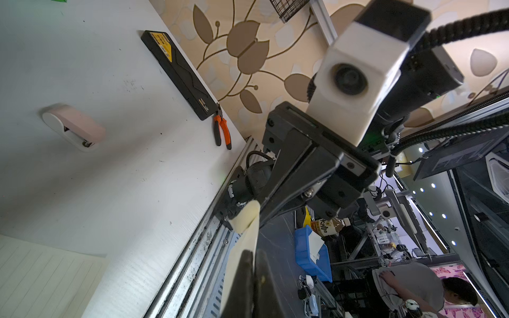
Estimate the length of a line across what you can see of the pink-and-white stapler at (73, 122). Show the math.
True span ≈ 4.4 cm
Edge pixels: (63, 137), (81, 112)
Apparent span = √((81 - 63)² + (137 - 112)²) = 31 px
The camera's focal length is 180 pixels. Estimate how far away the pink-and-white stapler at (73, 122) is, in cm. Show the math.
Distance from the camera = focal length · true span / apparent span = 180 · 4.4 / 31 = 25.5 cm
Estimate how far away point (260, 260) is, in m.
0.084
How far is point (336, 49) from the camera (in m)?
0.113
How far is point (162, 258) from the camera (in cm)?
29.4
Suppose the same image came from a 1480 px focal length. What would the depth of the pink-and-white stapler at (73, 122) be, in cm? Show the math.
Distance from the camera = focal length · true span / apparent span = 1480 · 4.4 / 31 = 210.1 cm
